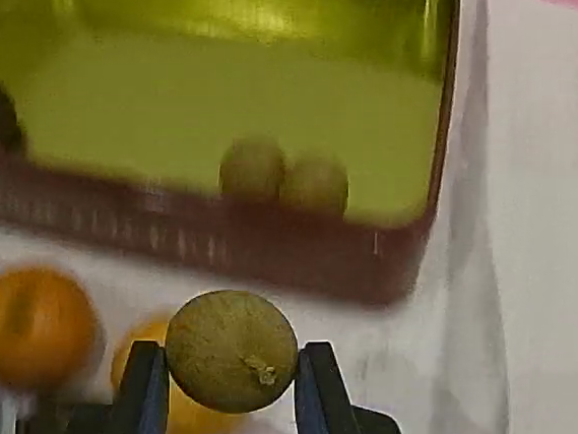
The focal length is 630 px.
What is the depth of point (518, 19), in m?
0.286
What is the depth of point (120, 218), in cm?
20.9
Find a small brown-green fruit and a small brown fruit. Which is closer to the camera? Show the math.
Small brown-green fruit: pixel (314, 186), depth ≈ 21.5 cm
Small brown fruit: pixel (230, 343), depth ≈ 11.3 cm
Comparison: 11.3 < 21.5
Closer: small brown fruit
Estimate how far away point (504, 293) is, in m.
0.203
